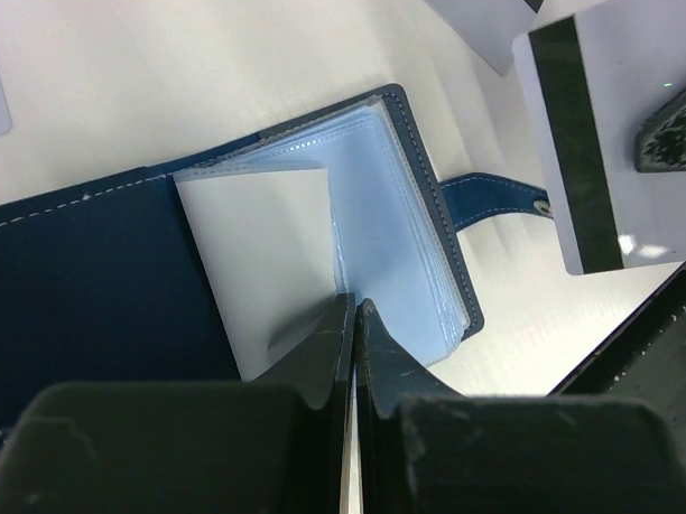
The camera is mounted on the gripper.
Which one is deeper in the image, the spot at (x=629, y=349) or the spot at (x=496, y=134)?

The spot at (x=629, y=349).

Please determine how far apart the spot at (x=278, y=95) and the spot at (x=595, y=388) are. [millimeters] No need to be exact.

204 mm.

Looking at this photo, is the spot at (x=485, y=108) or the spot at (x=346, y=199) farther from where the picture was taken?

The spot at (x=485, y=108).

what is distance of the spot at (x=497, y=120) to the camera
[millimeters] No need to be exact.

183 mm.

